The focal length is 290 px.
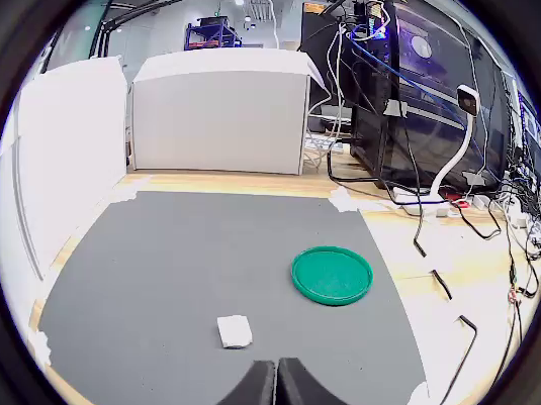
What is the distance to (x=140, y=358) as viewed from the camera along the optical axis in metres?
0.167

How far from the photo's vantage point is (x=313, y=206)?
414 millimetres

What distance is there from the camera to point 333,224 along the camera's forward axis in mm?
371

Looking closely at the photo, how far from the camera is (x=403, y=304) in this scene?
0.779 feet

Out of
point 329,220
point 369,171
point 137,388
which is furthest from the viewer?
point 369,171

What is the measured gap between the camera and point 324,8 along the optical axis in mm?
509

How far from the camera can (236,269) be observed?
285mm

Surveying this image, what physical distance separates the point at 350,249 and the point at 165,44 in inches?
165.80

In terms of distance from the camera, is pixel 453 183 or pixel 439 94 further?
pixel 453 183

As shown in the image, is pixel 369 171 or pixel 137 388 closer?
pixel 137 388

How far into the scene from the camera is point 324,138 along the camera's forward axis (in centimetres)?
76.5

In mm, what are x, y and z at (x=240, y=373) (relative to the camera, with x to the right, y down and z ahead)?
(-23, 126, 173)

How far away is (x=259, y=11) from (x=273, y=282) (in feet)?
15.557

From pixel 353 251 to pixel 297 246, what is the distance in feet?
0.216

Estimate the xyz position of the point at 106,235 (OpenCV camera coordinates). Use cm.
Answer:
(-21.8, 4.3, 31.5)

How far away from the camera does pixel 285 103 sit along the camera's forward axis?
1.498 ft

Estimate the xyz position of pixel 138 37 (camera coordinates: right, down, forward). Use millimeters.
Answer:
(-1999, -2518, 2897)

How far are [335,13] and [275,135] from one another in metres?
0.373

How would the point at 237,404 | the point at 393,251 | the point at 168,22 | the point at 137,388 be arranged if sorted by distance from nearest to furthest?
the point at 237,404 → the point at 137,388 → the point at 393,251 → the point at 168,22

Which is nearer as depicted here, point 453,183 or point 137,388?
point 137,388

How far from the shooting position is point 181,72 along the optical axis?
1.398ft

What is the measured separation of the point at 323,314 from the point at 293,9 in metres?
4.496

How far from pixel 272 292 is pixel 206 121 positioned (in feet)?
1.087
